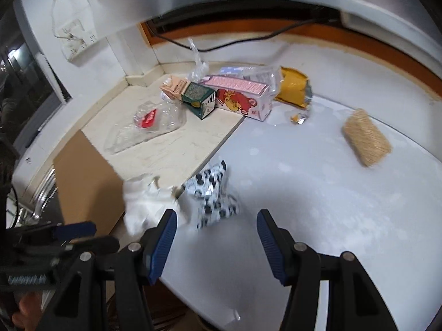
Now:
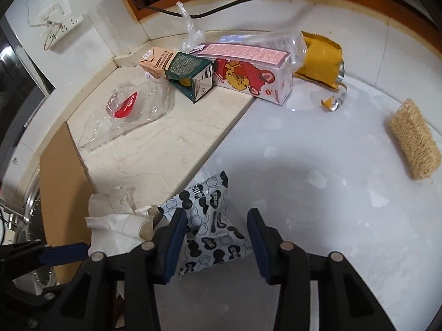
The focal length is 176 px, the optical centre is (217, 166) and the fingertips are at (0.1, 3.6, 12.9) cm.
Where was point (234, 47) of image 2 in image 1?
[231, 80]
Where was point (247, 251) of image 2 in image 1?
[240, 209]
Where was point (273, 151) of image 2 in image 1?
[256, 151]
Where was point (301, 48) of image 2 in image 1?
[279, 79]
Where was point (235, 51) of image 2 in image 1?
[231, 83]
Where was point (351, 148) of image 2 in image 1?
[311, 147]
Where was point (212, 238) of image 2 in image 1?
[219, 201]
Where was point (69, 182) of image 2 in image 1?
[92, 177]
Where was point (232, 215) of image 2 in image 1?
[230, 188]
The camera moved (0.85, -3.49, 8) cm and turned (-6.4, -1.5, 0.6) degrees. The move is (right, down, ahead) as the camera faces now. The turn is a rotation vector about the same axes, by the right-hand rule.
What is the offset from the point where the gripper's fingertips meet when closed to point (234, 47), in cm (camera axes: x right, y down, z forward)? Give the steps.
In image 1: (231, 80)
Lens distortion: too large to triangulate
Depth ≈ 16.6 cm
Right of the camera ≈ 1.9 cm
Down from the camera ≈ -13.6 cm
Offset = (right, down, depth) − fingertips = (1.9, -13.6, 16.6) − (0.1, 3.6, 12.9) = (1.8, -17.2, 3.7) cm
If I closed now, would that point be between the fingertips? no
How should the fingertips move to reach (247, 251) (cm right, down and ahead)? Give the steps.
In image 1: (240, 209)
Lens distortion: too large to triangulate
Depth ≈ 11.1 cm
Right of the camera ≈ 2.1 cm
Down from the camera ≈ 5.9 cm
Offset = (right, down, depth) − fingertips = (2.1, 5.9, 11.1) − (0.1, 3.6, 12.9) = (2.0, 2.3, -1.8) cm
If I closed now, would that point be between the fingertips? maybe
